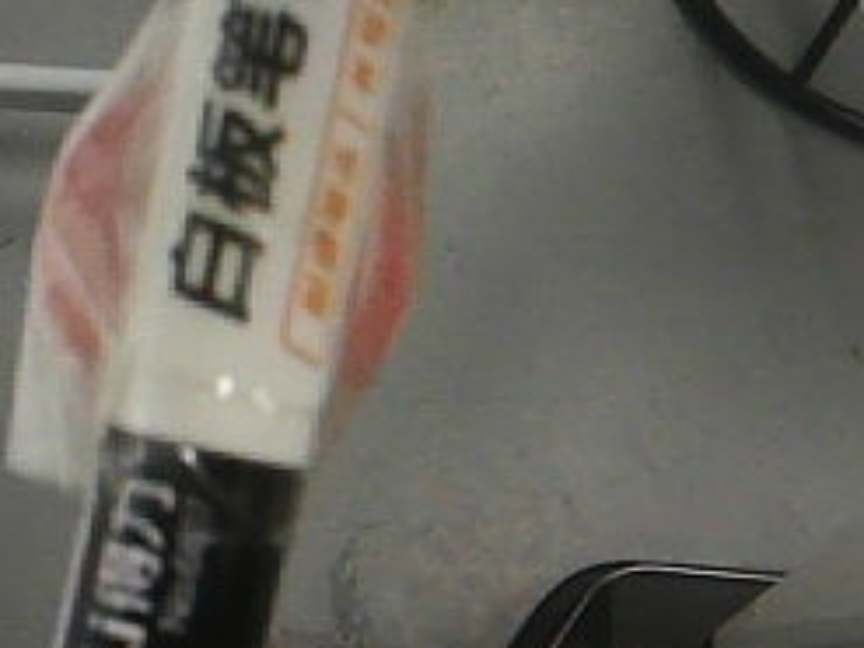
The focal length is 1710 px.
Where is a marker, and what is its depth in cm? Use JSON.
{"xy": [285, 71], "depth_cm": 11.9}
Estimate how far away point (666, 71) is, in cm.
127.5
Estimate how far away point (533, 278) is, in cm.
121.4
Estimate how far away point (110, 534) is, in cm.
12.0
